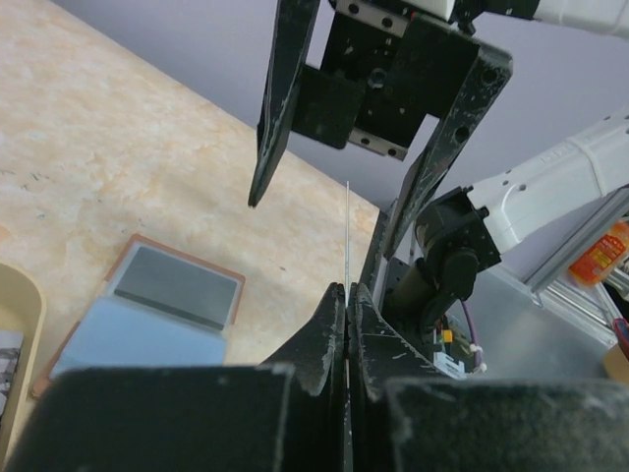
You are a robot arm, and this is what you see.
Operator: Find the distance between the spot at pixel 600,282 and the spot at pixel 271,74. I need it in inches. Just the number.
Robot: 43.0
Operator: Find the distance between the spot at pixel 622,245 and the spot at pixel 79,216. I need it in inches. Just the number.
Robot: 39.3
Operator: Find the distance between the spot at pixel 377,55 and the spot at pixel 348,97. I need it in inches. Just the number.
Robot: 1.2
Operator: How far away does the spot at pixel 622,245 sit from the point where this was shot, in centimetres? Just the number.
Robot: 86.6
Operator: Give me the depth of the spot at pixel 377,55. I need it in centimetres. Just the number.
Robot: 24.8
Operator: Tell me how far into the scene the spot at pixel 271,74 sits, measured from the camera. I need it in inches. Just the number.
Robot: 9.3
